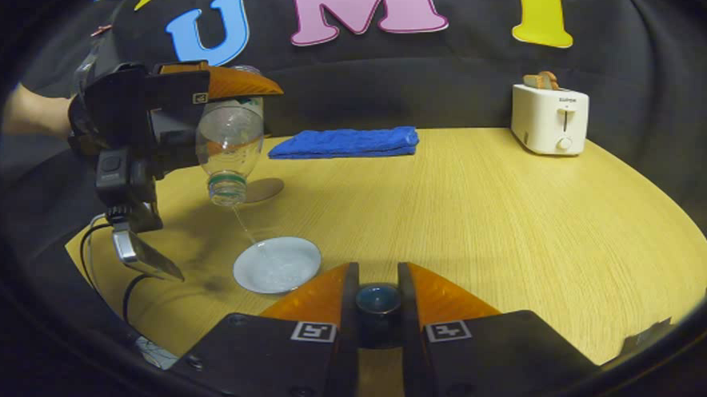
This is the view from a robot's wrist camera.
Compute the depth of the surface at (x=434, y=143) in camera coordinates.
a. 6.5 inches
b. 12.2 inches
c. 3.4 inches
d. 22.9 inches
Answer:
d
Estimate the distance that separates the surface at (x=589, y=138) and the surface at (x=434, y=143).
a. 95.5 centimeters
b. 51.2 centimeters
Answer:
b
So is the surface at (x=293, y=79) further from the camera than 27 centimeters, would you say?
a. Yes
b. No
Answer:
a
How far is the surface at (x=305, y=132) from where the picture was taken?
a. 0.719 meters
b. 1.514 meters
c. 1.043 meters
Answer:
a
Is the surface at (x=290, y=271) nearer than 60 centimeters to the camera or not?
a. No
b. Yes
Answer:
b
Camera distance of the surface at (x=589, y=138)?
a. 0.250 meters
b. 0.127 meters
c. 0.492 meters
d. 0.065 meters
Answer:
c
